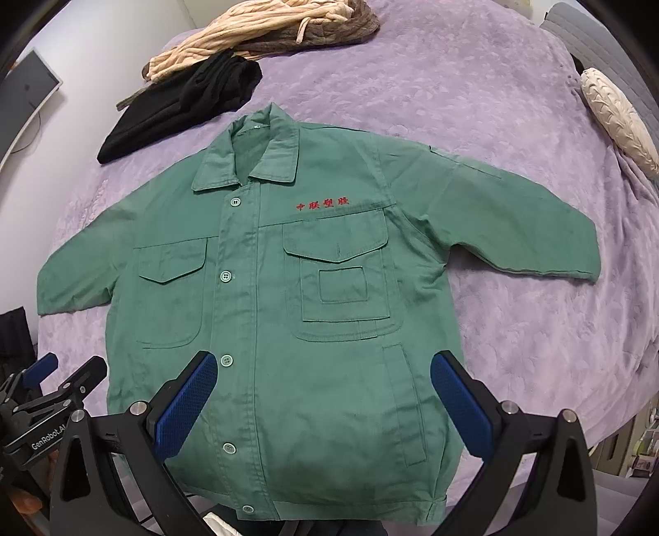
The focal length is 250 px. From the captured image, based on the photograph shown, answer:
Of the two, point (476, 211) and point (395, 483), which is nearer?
point (395, 483)

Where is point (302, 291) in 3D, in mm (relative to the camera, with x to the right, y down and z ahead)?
(-25, 12, 302)

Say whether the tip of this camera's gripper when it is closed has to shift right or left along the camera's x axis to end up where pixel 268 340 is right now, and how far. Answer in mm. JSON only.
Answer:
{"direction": "left", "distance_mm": 65}

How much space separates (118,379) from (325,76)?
0.701 meters

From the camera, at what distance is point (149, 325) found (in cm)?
29.9

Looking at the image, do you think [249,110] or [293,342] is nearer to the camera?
[293,342]

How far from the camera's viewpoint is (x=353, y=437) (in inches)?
8.73

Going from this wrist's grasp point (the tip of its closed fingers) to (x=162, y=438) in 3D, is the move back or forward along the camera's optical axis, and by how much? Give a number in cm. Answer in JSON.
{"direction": "back", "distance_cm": 6.9}

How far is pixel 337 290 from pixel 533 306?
0.889 feet

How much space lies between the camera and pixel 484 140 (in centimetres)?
34.4

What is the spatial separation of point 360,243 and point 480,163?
0.822 feet

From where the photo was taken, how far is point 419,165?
0.321 meters

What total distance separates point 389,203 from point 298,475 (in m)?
0.344

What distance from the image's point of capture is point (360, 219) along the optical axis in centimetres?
31.7

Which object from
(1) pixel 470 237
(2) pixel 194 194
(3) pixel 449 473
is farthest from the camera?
(2) pixel 194 194

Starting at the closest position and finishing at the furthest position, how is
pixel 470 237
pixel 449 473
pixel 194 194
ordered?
1. pixel 449 473
2. pixel 470 237
3. pixel 194 194

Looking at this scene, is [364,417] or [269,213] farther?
[269,213]

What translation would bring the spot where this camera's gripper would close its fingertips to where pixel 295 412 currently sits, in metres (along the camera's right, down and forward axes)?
(-0.031, 0.100, 0.112)

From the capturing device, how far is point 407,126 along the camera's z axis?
364 millimetres

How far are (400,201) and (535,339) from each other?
263 mm

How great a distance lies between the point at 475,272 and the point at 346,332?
179 millimetres

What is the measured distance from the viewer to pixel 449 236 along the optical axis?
261mm

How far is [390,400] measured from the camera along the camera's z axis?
23.2cm

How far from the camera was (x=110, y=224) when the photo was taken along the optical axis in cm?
37.8

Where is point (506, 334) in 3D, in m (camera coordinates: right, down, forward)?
(0.227, 0.065, 0.252)

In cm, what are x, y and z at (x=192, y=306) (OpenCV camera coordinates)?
(-17.5, 3.3, 30.5)

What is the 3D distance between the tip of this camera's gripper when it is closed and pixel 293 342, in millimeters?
157
